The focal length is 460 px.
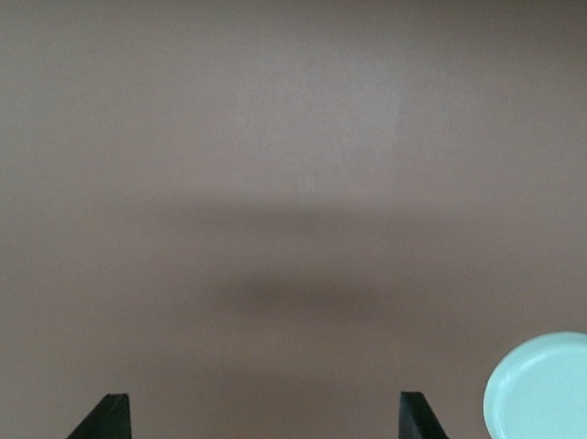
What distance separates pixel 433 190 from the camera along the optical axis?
0.51m

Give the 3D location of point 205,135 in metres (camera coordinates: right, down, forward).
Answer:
(-0.099, -0.094, 0.519)

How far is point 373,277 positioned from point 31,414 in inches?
18.67

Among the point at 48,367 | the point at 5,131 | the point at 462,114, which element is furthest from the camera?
the point at 48,367

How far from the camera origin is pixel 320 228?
0.53 metres

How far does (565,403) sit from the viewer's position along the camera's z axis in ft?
1.69

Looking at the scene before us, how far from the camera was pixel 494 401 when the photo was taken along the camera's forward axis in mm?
527

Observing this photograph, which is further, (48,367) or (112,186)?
(48,367)

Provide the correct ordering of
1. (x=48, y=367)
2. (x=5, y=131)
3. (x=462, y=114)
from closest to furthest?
(x=462, y=114)
(x=5, y=131)
(x=48, y=367)

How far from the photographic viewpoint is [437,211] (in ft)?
1.69

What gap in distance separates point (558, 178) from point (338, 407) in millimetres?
368

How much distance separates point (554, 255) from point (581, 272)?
0.04 metres

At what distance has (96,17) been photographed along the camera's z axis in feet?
1.67

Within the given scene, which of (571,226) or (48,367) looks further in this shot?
(48,367)

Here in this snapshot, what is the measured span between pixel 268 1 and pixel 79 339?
1.502 feet

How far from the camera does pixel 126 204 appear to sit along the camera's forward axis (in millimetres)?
535

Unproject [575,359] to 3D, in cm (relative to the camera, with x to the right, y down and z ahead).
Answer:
(31.9, 15.9, 50.8)

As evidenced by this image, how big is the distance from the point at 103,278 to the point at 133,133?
178 mm

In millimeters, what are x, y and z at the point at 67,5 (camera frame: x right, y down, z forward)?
(-250, -238, 508)

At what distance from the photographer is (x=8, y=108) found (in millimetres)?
528

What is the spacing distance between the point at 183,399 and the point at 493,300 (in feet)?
1.29

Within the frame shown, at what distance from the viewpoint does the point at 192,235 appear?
53.5cm
